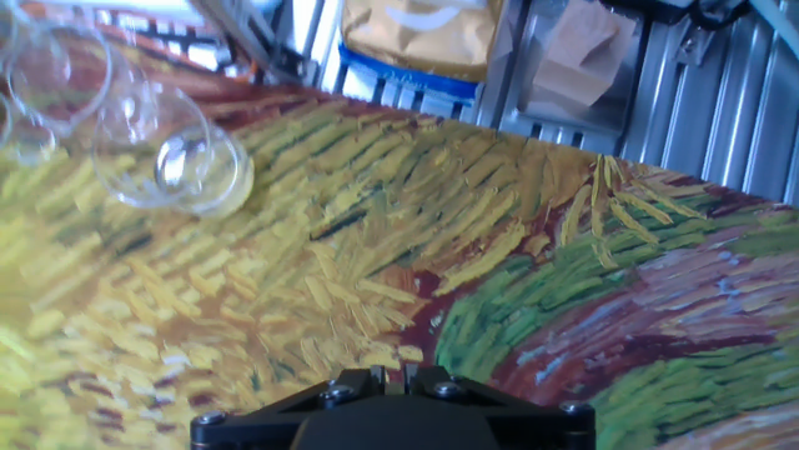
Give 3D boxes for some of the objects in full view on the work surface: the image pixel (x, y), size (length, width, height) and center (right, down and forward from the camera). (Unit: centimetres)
1. clear wine glass: [169, 155]; [15.5, 11.4, 2.1]; [-22.0, -6.0, 54.0] cm
2. clear wine glass: [59, 76]; [10.4, 8.9, 2.3]; [-32.9, -14.7, 55.3] cm

